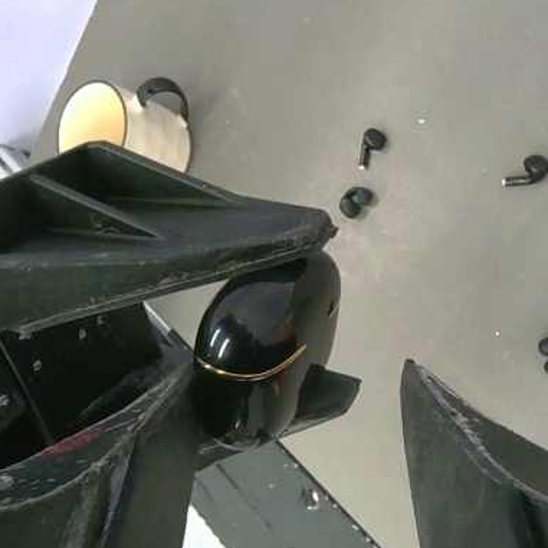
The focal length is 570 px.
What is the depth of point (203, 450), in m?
0.149
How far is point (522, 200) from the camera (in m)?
0.394
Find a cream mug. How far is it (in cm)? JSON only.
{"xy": [114, 114], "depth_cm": 47.6}
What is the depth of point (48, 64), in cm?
66.3
